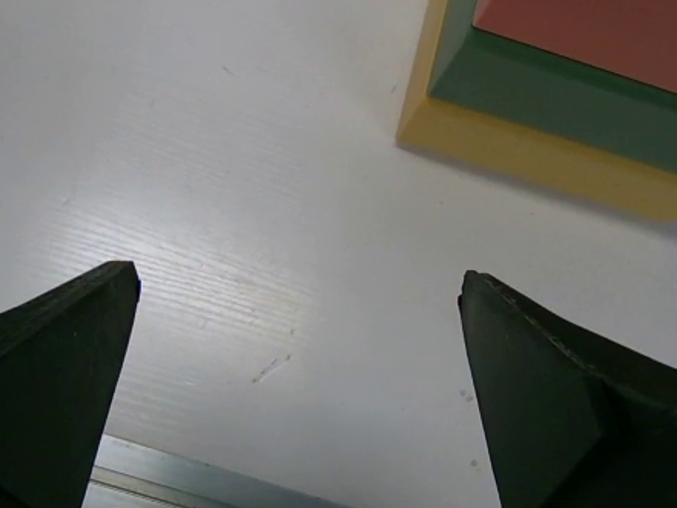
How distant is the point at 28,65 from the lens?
1.257 feet

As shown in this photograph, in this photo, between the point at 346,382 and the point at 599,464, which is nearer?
the point at 599,464

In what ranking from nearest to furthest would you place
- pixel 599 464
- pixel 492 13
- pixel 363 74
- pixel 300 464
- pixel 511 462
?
pixel 599 464 < pixel 511 462 < pixel 492 13 < pixel 300 464 < pixel 363 74

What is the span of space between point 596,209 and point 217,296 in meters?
0.265

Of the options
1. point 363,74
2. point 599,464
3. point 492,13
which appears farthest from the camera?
point 363,74

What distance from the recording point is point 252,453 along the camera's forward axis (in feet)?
1.203

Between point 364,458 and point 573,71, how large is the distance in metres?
0.249

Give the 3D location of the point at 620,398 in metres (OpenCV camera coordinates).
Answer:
(0.034, 0.017, 0.074)

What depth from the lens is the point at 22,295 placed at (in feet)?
1.187

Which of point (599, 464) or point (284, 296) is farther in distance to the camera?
point (284, 296)

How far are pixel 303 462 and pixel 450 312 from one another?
13.1cm

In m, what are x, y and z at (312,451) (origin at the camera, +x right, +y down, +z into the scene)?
(-0.016, 0.119, 0.372)

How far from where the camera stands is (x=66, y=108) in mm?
382

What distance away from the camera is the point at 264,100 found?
402 mm

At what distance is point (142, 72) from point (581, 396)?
37.7 centimetres

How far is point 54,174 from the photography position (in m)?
0.375

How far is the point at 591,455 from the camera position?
0.266ft

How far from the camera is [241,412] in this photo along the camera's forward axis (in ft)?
1.212

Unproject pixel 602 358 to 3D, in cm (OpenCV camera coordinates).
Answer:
(3.9, 1.5, 9.2)

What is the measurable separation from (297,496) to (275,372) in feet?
0.241

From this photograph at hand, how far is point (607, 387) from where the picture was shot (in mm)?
79

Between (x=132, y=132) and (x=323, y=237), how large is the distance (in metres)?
0.142

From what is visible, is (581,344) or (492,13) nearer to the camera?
(581,344)
